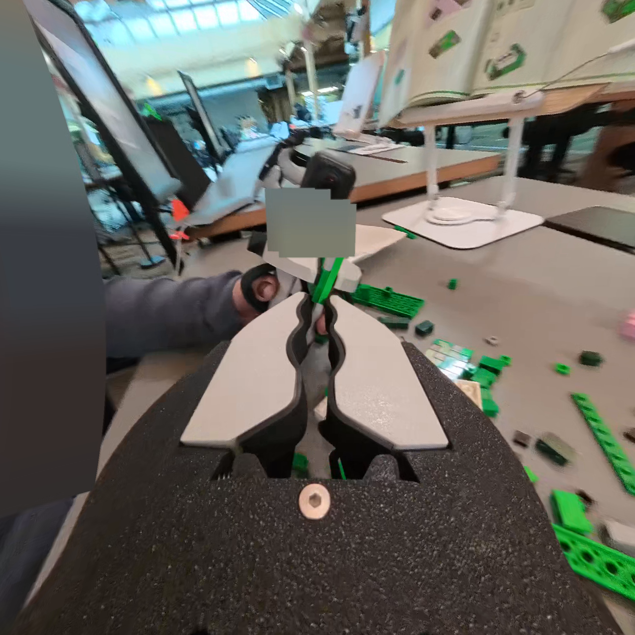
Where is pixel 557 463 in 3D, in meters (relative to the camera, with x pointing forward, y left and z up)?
(0.159, -0.143, -0.087)

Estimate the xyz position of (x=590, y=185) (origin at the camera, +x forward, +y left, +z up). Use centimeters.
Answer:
(211.8, -216.8, 105.0)

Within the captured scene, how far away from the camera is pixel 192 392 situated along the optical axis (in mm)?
75

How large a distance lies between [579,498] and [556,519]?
0.72 inches

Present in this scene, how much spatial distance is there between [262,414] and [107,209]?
4791 mm

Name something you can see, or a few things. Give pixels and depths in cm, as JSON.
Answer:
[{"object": "long green plate", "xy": [608, 443], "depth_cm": 15.9}, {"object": "dark sleeve", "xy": [171, 309], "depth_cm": 28.2}]

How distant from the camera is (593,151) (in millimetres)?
2047

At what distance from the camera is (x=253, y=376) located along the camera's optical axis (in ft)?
0.26

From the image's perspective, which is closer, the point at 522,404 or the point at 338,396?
the point at 338,396

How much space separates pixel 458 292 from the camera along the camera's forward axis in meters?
0.31

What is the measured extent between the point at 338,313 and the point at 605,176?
10.185ft

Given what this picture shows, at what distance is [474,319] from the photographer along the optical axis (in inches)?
10.58

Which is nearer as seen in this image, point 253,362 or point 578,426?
point 253,362

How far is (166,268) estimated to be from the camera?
267.2 cm

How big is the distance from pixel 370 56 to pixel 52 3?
83.2 centimetres

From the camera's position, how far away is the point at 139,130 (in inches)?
21.50

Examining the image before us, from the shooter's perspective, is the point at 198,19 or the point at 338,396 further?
the point at 198,19

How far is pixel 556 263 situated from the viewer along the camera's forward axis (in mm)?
320
